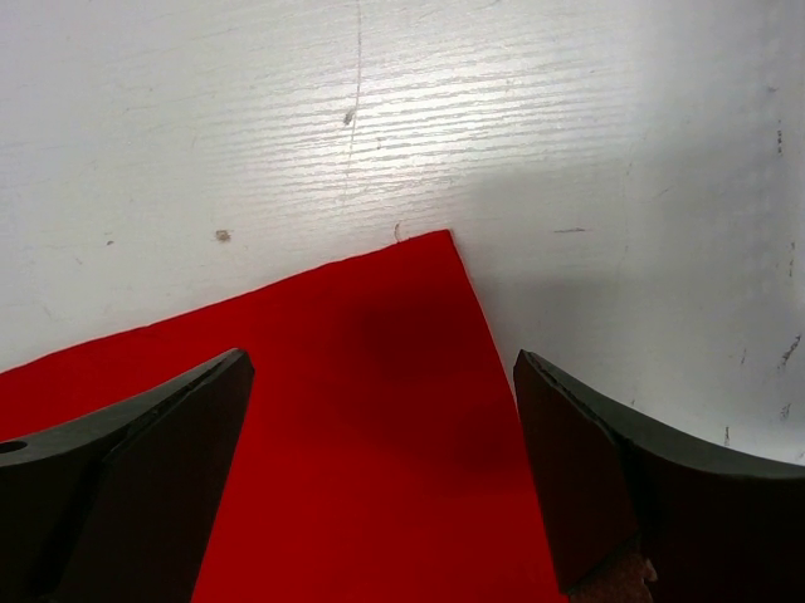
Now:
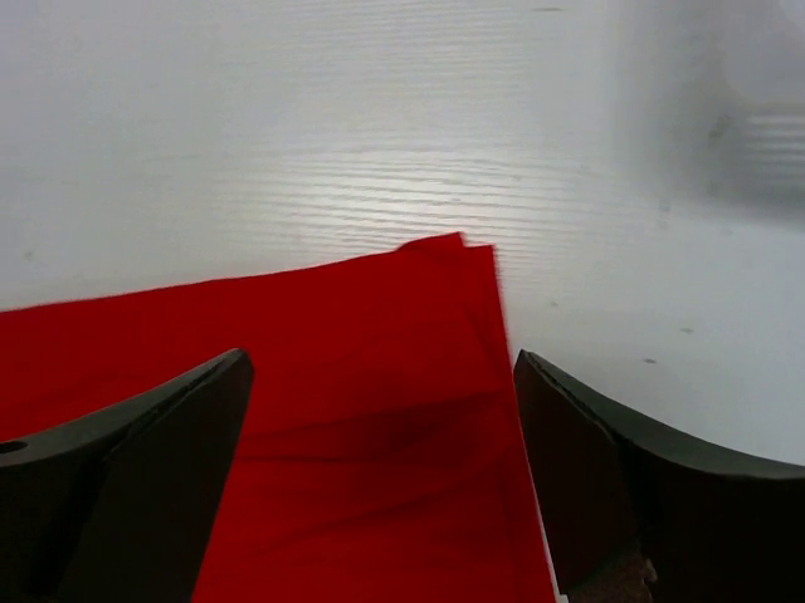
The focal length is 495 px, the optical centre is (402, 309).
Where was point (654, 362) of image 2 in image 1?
hidden
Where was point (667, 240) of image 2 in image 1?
hidden
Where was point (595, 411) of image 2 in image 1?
on the gripper
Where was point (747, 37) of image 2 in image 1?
out of view
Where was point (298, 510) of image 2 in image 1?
out of view
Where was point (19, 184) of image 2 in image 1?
hidden
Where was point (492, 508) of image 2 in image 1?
out of view
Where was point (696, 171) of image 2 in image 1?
[763, 398]
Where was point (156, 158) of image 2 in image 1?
hidden
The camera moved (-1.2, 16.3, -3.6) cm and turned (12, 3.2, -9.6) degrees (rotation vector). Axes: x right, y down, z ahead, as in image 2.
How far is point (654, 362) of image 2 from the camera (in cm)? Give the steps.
Match in image 1: hidden, so can't triangulate
Depth ≈ 23.0 cm
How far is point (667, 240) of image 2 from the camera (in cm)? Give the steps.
Match in image 1: hidden, so can't triangulate
Depth ≈ 22.7 cm
